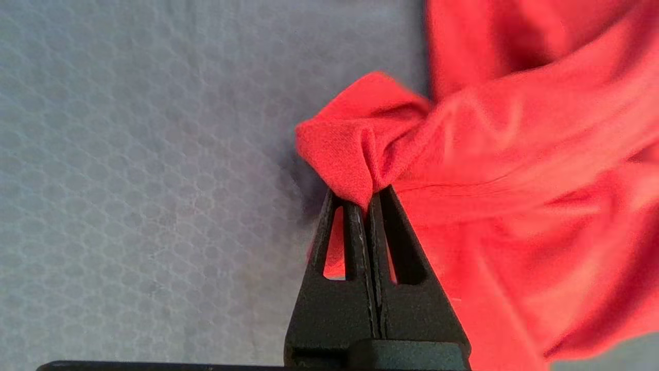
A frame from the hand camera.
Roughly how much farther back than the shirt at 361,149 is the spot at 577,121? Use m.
Approx. 0.039 meters
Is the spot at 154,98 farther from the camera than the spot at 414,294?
Yes
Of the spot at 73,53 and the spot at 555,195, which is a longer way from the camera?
The spot at 555,195
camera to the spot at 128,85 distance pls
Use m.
Approx. 0.126 meters
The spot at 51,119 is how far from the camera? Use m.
Approx. 0.121 meters
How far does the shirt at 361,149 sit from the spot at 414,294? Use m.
Approx. 0.049 meters
